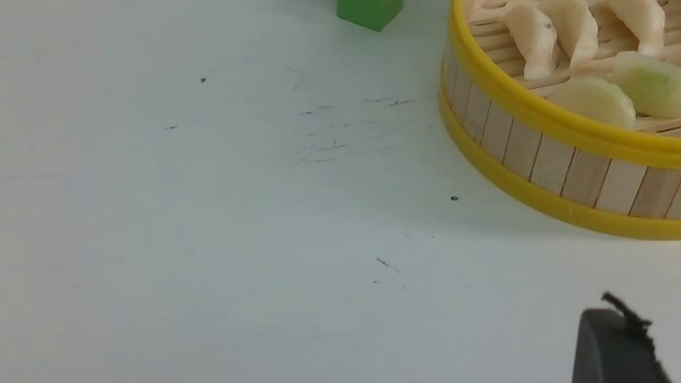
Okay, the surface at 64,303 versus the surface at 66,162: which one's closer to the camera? surface at 64,303
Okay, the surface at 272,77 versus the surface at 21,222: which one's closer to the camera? surface at 21,222
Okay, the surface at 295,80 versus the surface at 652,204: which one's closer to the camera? surface at 652,204
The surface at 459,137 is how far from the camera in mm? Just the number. 447
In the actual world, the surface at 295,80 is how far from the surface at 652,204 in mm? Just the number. 228
